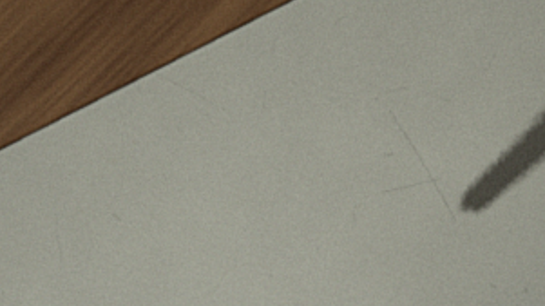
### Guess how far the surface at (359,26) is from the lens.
18.0 cm.

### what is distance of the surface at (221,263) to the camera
18.7 cm.

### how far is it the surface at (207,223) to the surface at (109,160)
3.2 cm.

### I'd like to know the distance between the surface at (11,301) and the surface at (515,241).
14.3 cm.

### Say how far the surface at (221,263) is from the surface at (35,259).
5.3 cm.

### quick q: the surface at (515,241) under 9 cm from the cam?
No.

